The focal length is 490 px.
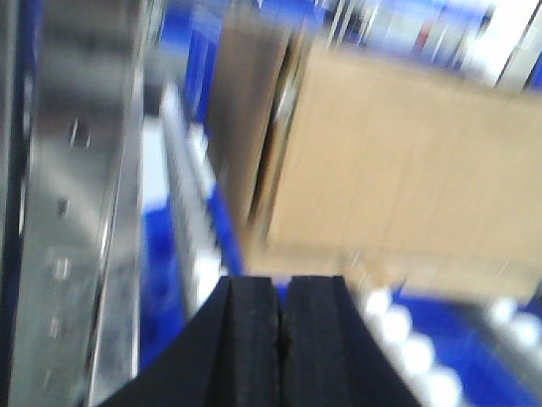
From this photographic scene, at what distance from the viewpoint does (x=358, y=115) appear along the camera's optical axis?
35.4cm

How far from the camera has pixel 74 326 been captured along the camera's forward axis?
335mm

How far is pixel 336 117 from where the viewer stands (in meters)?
0.350

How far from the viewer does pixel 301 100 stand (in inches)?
13.38

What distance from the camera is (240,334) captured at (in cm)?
8.8

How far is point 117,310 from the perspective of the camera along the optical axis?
32.8cm

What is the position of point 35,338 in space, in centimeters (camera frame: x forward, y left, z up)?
(32.9, 15.3, -8.8)

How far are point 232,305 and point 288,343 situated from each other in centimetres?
1.5

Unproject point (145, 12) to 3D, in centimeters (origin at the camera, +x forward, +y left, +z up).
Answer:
(25.6, 6.7, 10.2)

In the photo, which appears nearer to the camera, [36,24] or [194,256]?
[36,24]

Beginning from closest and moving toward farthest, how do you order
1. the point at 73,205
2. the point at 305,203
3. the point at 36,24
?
the point at 36,24
the point at 73,205
the point at 305,203

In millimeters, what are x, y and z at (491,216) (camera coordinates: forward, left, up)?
(425, -189, -11)

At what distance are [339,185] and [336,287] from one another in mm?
279

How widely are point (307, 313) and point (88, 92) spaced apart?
8.32 inches

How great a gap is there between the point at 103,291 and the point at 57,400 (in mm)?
93

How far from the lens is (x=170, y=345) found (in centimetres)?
8.5

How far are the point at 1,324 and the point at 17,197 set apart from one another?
9.1 cm

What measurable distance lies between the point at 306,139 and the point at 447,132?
0.379ft

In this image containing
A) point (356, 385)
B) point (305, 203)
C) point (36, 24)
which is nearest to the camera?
point (356, 385)

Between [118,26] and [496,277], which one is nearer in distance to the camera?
[118,26]

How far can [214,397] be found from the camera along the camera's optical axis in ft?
0.246

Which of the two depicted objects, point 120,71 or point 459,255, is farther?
point 459,255

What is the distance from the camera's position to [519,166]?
0.413 meters
